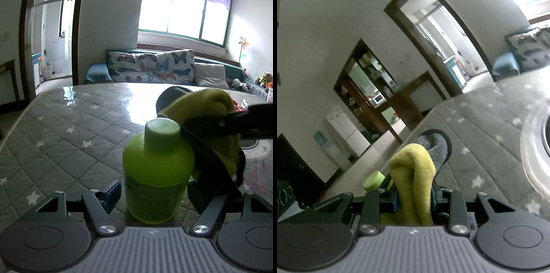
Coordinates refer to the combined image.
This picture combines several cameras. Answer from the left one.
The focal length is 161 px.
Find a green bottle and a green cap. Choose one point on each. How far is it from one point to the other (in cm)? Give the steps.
Green bottle: at (156, 176), depth ~ 11.6 cm
Green cap: at (162, 133), depth ~ 11.0 cm
Gap across the image ~ 3.1 cm
Depth gap = 11.6 - 11.0 = 0.6 cm
Distance = sqrt(gap across the image**2 + depth gap**2) = sqrt(3.1**2 + 0.6**2) = 3.2 cm
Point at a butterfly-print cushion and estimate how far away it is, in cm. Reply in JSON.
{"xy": [151, 67], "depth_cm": 171.0}
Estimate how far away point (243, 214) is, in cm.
6.6
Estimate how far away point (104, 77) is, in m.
1.167
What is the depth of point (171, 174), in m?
0.116
